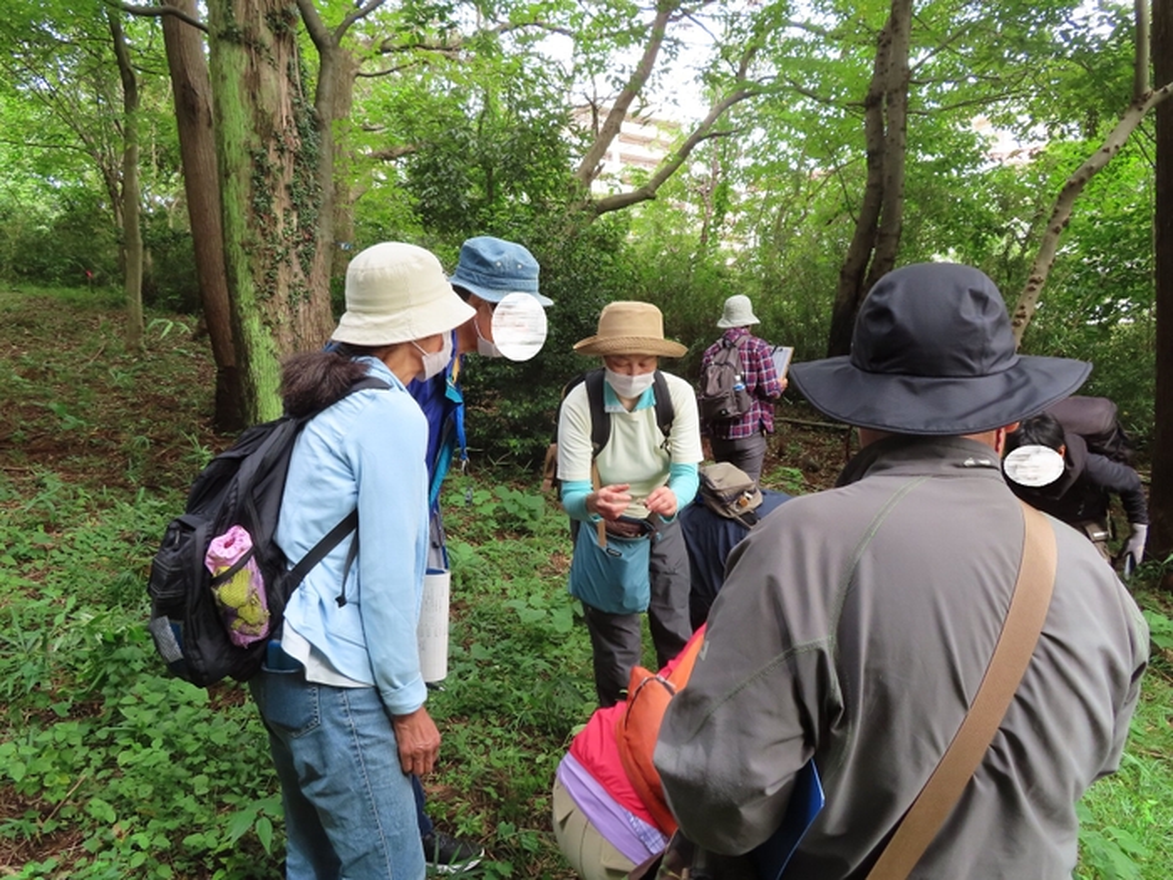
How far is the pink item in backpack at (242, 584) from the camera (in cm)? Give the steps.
Edge pixels: (224, 532), (256, 643)
Physical size ≈ 24.2 cm
Size in pixels = sqrt((256 - 224)^2 + (643 - 532)^2) = 116 px
Focal length ≈ 680 px
Depth = focal length * physical size / size in pixels = 680 * 24.2 / 116 = 141.9 cm
